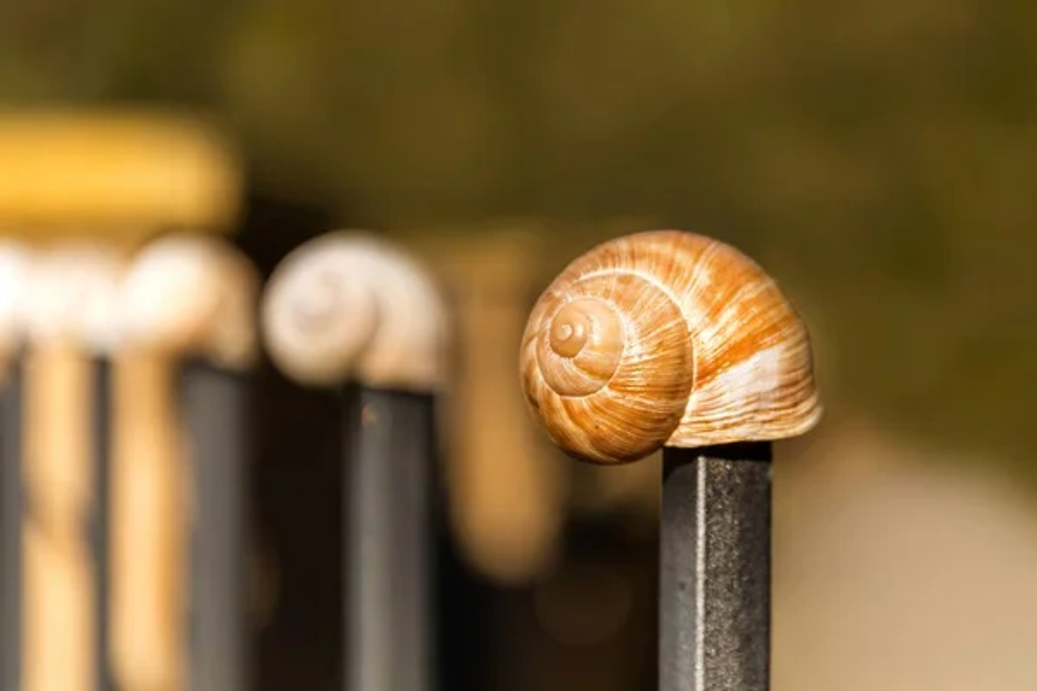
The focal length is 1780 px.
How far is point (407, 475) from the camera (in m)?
0.329
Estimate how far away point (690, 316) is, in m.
0.241
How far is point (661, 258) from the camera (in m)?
0.242
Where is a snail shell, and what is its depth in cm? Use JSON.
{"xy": [666, 349], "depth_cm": 24.0}
